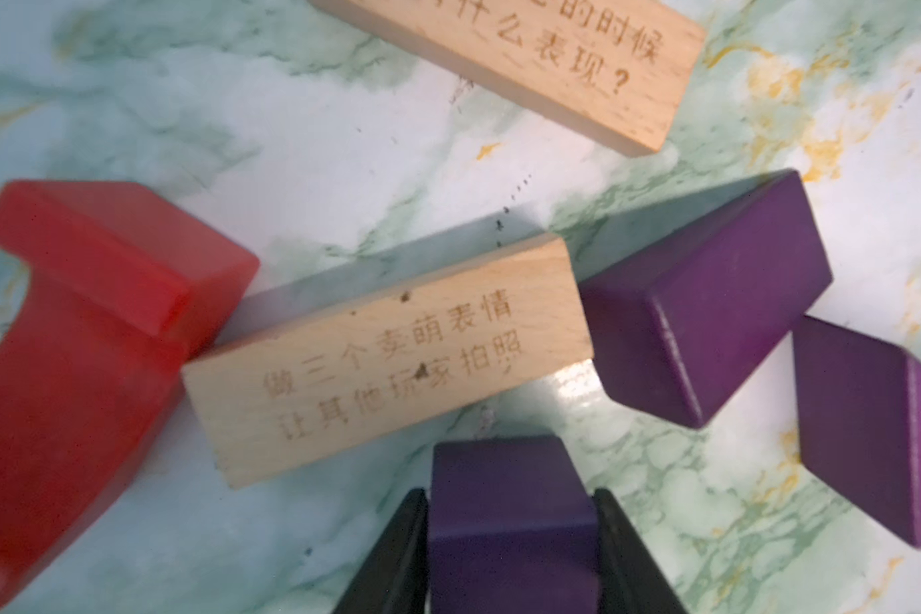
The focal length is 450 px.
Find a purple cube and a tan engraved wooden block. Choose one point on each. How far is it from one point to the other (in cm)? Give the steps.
Purple cube: at (512, 507), depth: about 8.1 cm
Tan engraved wooden block: at (316, 385), depth: about 8.7 cm
Offset across the image: about 4.2 cm
Depth offset = 8.7 - 8.1 = 0.6 cm
Total distance = sqrt(offset across the image^2 + depth offset^2) = sqrt(4.2^2 + 0.6^2) = 4.2 cm
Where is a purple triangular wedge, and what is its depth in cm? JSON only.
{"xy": [900, 446], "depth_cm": 9.4}
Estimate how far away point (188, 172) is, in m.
0.092
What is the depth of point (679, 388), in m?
0.088
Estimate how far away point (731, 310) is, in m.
0.094
